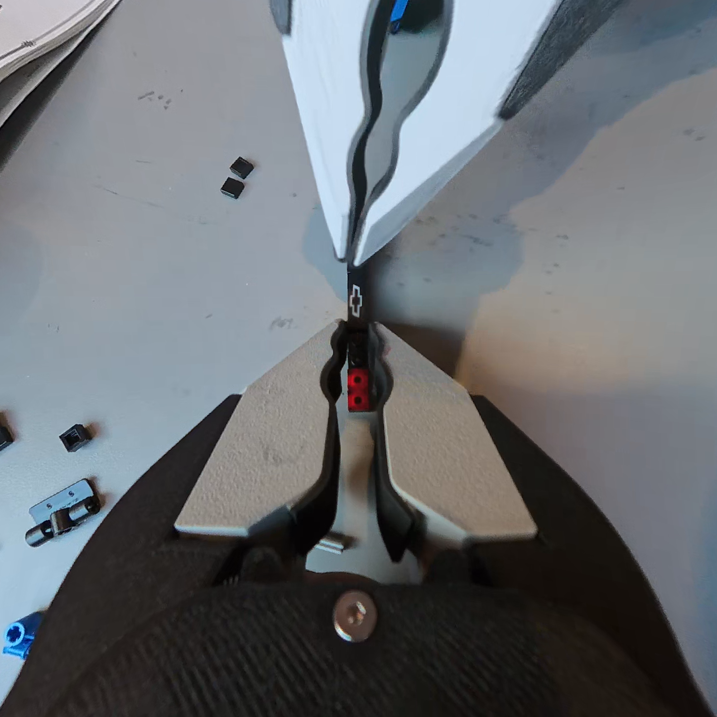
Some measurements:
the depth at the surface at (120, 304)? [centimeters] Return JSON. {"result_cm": 16.3}
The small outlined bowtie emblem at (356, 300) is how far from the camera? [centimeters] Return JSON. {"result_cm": 14.7}
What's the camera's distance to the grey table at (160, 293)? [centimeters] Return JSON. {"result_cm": 16.3}
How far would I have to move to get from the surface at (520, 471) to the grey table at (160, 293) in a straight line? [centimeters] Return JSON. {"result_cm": 16.0}
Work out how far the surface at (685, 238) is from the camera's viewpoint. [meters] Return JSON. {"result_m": 0.158}
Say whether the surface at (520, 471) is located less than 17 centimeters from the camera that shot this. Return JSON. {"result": true}
